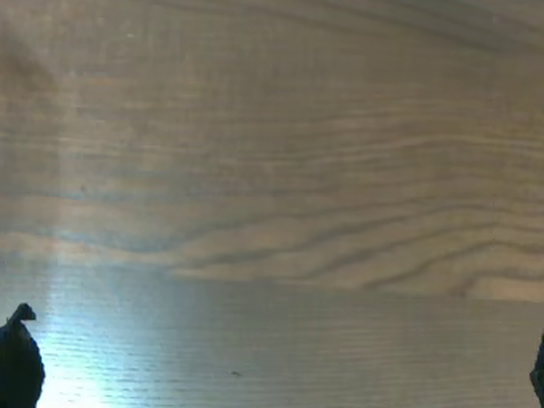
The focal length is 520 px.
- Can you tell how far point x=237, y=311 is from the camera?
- 37.9 cm
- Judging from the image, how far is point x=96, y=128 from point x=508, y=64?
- 31.7 cm
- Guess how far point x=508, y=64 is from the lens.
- 40.0 cm
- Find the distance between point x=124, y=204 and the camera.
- 37.0 cm
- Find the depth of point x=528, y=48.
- 40.2 cm
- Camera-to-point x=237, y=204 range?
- 37.8 cm
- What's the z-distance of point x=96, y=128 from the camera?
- 36.7 cm
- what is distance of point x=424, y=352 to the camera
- 39.4 cm
